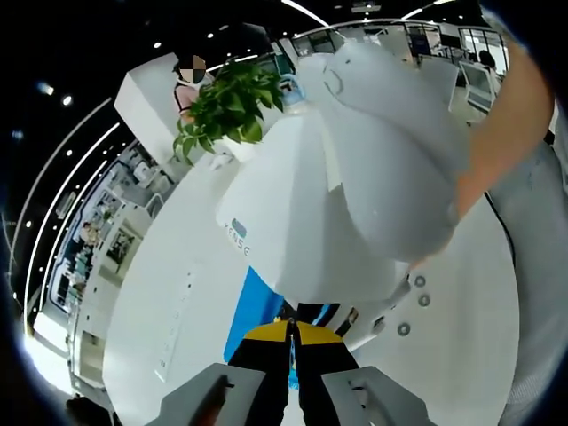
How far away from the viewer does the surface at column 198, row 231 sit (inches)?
18.3 in
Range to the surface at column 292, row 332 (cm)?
10.7 cm
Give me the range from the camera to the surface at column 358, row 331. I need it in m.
0.100 m
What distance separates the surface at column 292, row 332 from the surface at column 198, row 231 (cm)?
44.6 cm
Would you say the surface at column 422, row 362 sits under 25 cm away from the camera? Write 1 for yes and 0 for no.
1
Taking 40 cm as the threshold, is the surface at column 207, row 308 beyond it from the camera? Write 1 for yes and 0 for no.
0
